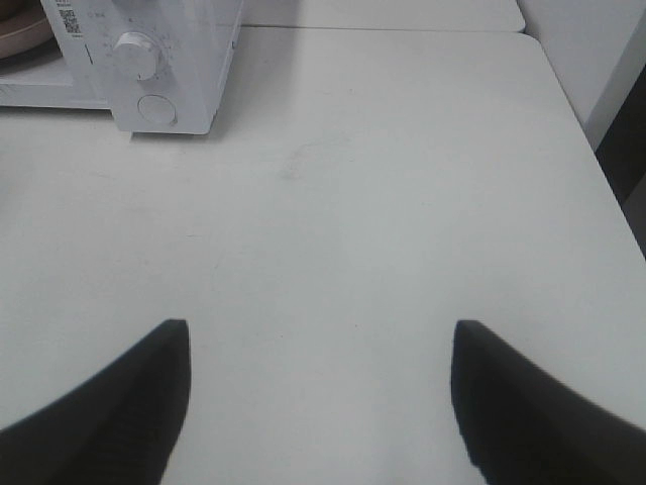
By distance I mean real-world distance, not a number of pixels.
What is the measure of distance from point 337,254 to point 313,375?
113 millimetres

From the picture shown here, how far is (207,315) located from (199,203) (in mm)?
123

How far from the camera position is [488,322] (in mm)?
398

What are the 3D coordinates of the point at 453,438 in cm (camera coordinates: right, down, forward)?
(8.7, 14.3, 33.9)

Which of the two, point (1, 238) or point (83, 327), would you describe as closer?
point (83, 327)

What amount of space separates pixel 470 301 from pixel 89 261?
32.0 centimetres

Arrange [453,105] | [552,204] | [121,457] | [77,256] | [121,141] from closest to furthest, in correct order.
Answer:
[121,457] < [77,256] < [552,204] < [121,141] < [453,105]

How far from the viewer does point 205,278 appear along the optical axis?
42.1cm

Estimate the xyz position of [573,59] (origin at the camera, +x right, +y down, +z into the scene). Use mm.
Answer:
(294, -193, 598)

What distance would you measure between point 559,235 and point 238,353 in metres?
0.30

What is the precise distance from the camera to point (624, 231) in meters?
0.46

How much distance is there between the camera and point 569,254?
445mm

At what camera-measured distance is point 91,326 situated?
0.39 metres

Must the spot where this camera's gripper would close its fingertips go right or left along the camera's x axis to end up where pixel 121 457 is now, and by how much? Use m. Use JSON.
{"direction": "left", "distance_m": 0.032}

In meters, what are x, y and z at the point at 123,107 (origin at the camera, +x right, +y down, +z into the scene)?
(-0.194, -0.113, 0.494)

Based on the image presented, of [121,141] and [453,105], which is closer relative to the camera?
[121,141]

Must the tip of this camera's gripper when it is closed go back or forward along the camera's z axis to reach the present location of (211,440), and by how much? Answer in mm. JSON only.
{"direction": "forward", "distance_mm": 216}

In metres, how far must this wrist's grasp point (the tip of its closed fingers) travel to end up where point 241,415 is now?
0.25

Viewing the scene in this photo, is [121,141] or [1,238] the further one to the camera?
[121,141]

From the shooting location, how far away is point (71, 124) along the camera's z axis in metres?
0.55

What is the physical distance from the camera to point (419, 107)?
58.3 centimetres

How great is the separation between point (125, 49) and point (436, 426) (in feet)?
1.25

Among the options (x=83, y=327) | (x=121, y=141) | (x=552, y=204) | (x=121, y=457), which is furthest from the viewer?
(x=121, y=141)

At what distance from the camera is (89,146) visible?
528 millimetres

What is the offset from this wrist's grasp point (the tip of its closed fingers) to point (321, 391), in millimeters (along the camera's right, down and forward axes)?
(-1, 88, 238)

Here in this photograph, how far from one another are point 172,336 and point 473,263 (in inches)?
14.57

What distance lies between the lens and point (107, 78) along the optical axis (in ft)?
1.53
